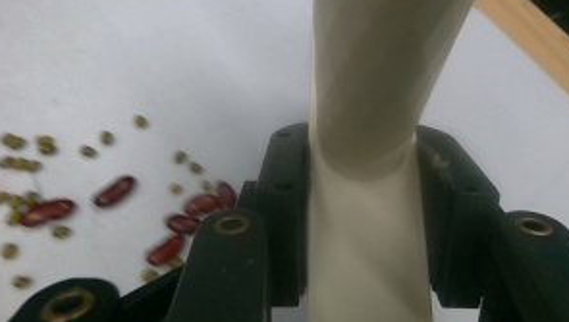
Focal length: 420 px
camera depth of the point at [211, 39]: 22.1 cm.
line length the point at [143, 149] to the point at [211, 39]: 7.3 cm.
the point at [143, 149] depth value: 18.4 cm.
